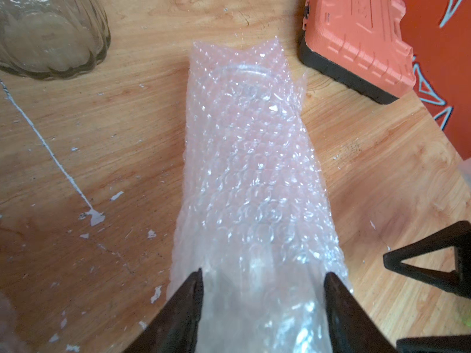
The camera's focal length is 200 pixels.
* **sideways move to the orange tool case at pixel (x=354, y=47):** right: 12 centimetres
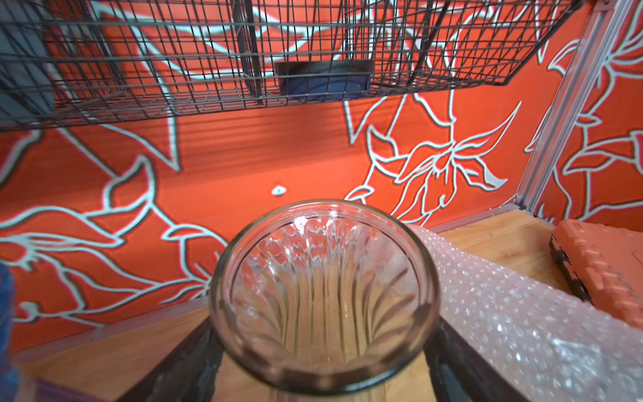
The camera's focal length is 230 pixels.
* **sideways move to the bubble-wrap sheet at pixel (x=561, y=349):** right: 18 centimetres
